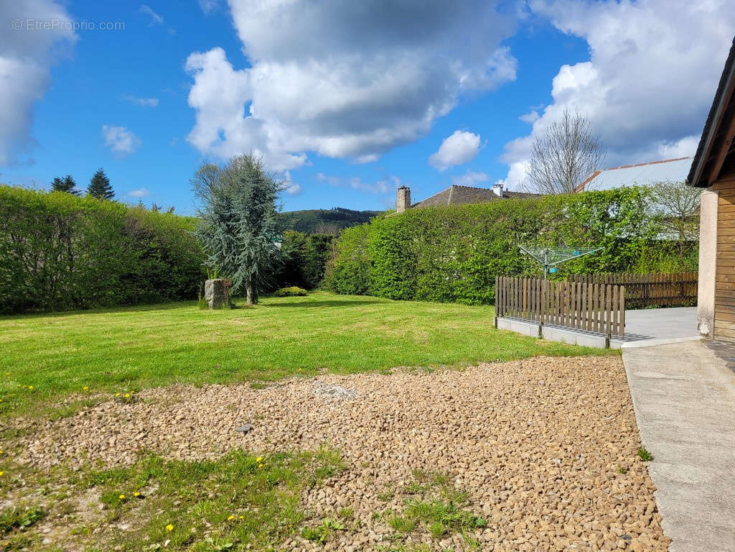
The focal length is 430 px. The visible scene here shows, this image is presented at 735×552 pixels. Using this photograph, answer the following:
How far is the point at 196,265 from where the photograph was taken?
64.5 ft

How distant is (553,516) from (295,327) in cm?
831

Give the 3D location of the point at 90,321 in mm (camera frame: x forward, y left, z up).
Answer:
(11672, 7494, -1234)

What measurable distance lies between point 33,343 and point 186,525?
7.53 metres

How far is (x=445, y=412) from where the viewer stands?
4.69 m

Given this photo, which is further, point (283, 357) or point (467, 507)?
point (283, 357)

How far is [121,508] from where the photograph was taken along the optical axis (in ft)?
9.94

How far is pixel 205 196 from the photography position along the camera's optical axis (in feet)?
51.1

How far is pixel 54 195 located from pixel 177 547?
16.8 meters

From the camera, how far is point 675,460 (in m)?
3.35

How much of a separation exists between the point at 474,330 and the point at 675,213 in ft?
33.5

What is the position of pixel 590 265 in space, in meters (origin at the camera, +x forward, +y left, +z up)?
(13.59, -7.03, 0.33)

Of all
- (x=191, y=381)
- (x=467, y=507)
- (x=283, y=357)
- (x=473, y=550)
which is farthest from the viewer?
(x=283, y=357)

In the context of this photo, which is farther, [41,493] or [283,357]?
[283,357]

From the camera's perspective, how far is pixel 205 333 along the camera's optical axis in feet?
32.0

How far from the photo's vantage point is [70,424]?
14.4 ft

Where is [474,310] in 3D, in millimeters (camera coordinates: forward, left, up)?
(13930, -3445, -1125)

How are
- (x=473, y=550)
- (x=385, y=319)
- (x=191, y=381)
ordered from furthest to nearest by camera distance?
(x=385, y=319)
(x=191, y=381)
(x=473, y=550)

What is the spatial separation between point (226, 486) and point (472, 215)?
47.1ft

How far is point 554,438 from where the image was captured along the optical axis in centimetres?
397

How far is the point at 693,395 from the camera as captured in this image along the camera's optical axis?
4.82m

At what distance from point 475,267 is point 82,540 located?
14.3 m

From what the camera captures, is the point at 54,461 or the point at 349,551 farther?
the point at 54,461
